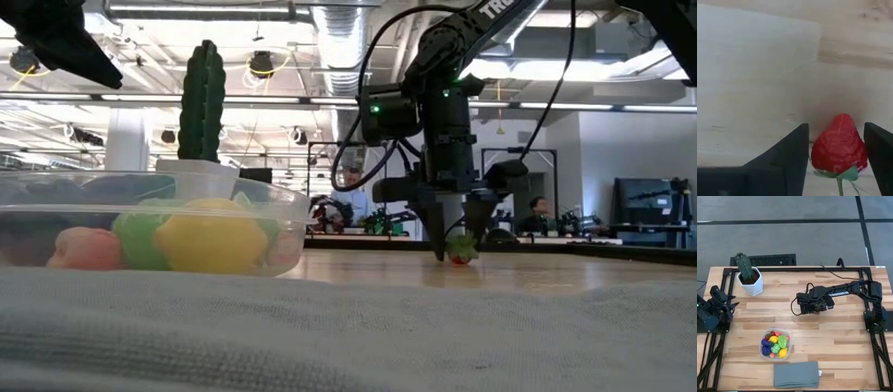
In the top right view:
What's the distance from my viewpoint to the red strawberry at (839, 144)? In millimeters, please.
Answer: 89 millimetres
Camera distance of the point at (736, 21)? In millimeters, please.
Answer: 96 millimetres
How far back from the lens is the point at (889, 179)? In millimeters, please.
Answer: 70 millimetres
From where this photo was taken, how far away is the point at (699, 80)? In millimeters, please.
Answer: 107 millimetres
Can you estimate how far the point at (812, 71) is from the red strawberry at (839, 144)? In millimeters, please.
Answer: 43 millimetres
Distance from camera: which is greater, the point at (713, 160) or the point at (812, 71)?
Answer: the point at (713, 160)
